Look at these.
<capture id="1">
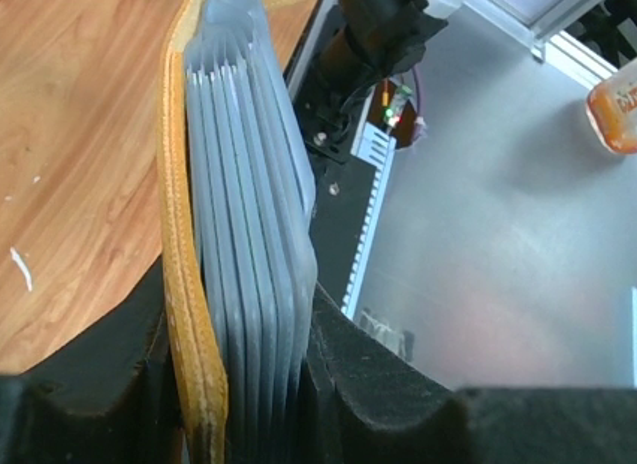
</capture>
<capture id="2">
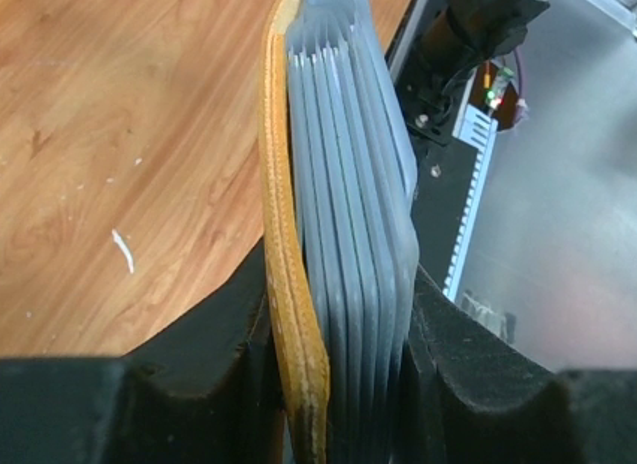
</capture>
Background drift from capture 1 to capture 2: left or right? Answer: Right
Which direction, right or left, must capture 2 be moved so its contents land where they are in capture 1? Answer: Left
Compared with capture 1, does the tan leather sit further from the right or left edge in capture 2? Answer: Left
